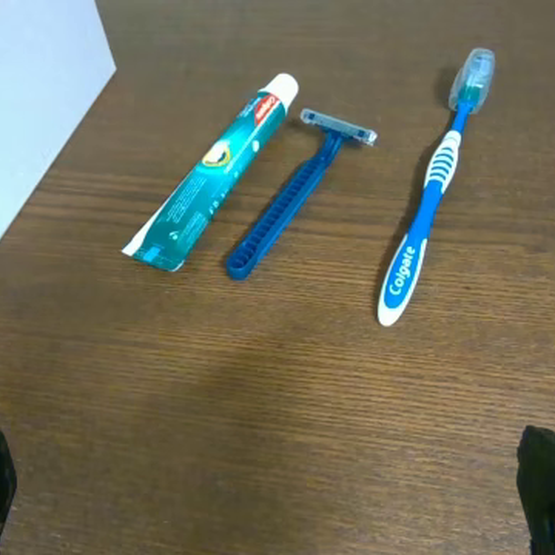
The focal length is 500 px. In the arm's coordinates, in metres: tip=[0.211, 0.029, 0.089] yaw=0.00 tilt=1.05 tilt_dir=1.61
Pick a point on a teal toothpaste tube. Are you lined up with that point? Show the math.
Teal toothpaste tube: at (162, 244)
Going straight down, the gripper lands at: (271, 539)
Offset right in the image ≈ -0.051 m
Offset up in the image ≈ 0.128 m
Image right, in the arm's axes = (cos(yaw), sin(yaw)) = (cos(0.00), sin(0.00)) = (1.000, 0.000)
Image up, in the arm's axes = (-sin(yaw), cos(yaw)) = (0.000, 1.000)
Move = offset right × image right + offset up × image up = -0.051 × (1.000, 0.000) + 0.128 × (0.000, 1.000) = (-0.051, 0.128) m
New position = tip + move = (0.211, 0.029) + (-0.051, 0.128) = (0.160, 0.157) m
Length of the move = √((-0.051)² + 0.128²) = 0.138 m
Lined up (within 0.02 m)? 0.138 ≥ 0.02, so no
